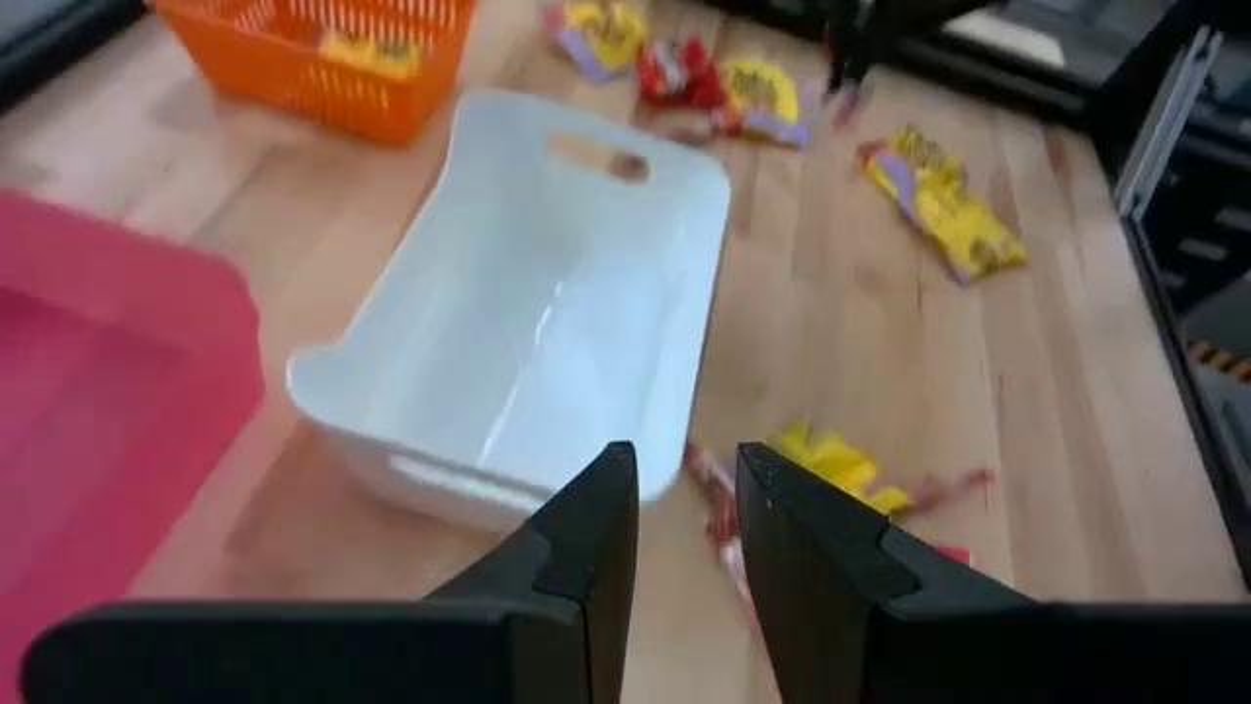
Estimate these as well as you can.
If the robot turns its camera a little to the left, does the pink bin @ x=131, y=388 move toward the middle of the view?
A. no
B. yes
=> B.
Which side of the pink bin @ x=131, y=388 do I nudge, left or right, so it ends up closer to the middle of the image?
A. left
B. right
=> A.
